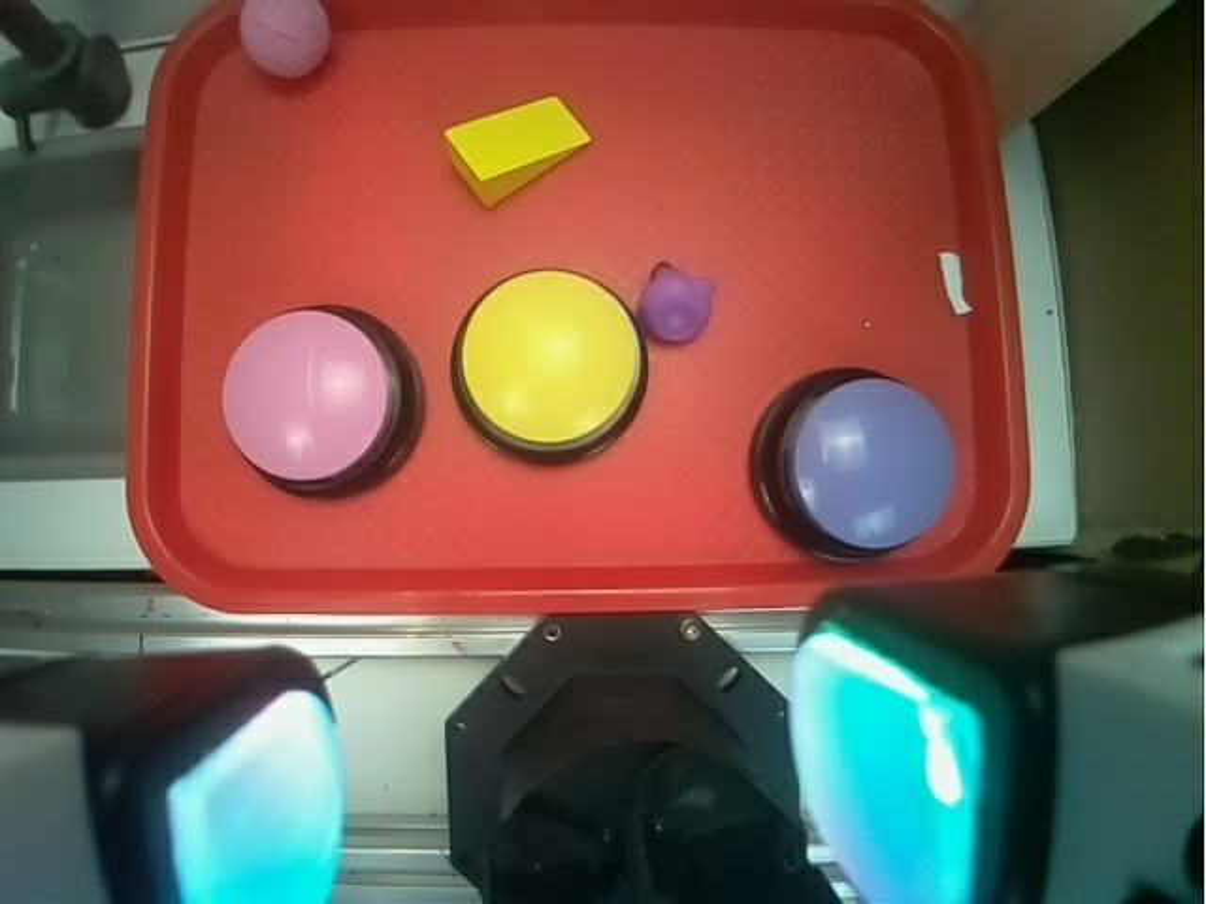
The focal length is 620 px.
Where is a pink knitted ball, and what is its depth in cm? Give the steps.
Position in the image: (283, 32)
Edges: (242, 39), (330, 39)
Apparent size = 330 - 242 = 88 px
Real size ~ 3.9 cm
Distance = focal length * real size / apparent size = 620 * 3.9 / 88 = 27.5 cm
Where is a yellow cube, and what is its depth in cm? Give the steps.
Position in the image: (515, 145)
Edges: (497, 112), (538, 175)
Apparent size = sqrt((538 - 497)**2 + (175 - 112)**2) = 75 px
Real size ~ 3.4 cm
Distance = focal length * real size / apparent size = 620 * 3.4 / 75 = 28.1 cm
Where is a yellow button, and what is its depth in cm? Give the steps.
Position in the image: (549, 358)
Edges: (551, 270), (551, 462)
Apparent size = 462 - 270 = 192 px
Real size ~ 7.9 cm
Distance = focal length * real size / apparent size = 620 * 7.9 / 192 = 25.5 cm
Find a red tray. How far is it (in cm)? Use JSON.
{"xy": [813, 170], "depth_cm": 29.2}
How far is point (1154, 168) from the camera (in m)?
0.238
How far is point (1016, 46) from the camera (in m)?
0.256
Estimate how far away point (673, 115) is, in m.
0.292
